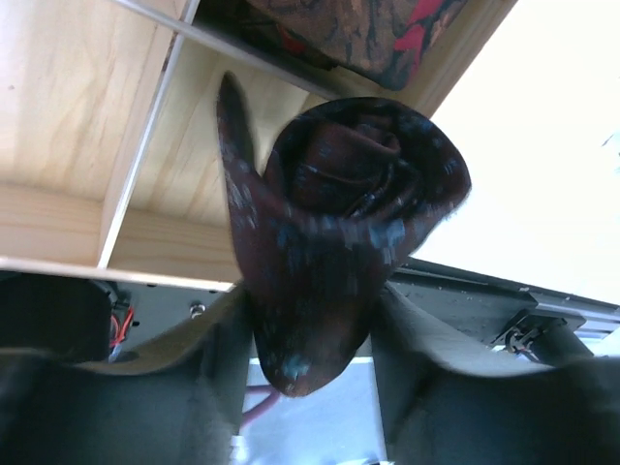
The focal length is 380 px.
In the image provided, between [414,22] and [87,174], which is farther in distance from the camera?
[87,174]

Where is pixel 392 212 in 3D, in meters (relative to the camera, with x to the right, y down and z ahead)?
(0.020, -0.006, 0.097)

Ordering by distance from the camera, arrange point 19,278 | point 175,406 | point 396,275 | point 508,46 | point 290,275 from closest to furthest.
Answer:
point 175,406 < point 290,275 < point 19,278 < point 508,46 < point 396,275

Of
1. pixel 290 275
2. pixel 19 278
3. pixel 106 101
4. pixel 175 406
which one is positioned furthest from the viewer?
pixel 19 278

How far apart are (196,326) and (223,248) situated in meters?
0.132

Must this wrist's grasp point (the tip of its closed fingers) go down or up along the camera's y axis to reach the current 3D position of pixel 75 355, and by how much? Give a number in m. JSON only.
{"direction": "down", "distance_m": 0.036}

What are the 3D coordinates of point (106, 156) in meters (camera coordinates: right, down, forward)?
(-0.099, -0.037, 0.179)

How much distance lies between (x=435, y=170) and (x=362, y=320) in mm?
47

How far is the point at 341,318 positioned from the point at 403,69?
83 millimetres

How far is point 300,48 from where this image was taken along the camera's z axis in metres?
0.133

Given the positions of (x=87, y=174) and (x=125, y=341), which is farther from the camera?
(x=125, y=341)

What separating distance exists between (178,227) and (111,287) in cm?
5.4

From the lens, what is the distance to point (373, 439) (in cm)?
66.3

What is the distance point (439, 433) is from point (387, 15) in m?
0.102

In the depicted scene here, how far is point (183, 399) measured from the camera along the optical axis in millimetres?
66

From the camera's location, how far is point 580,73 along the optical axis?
24.9cm

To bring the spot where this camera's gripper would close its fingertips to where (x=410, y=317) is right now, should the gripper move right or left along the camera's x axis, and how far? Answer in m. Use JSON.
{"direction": "right", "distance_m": 0.026}

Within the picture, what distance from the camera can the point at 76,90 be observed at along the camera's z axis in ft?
0.515

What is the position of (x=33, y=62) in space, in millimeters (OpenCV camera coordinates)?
(-110, -67, 146)

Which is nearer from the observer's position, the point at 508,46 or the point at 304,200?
the point at 304,200

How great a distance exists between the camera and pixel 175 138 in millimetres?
185

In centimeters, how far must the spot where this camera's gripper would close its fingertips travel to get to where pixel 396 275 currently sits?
21.1

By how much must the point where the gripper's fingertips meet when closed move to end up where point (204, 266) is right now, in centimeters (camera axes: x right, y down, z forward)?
(-5.8, -0.1, 5.4)

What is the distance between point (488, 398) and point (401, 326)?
1.72 inches

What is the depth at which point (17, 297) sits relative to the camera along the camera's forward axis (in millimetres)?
178

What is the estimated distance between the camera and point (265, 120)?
19.3cm

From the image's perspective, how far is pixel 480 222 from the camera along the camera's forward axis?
329 millimetres
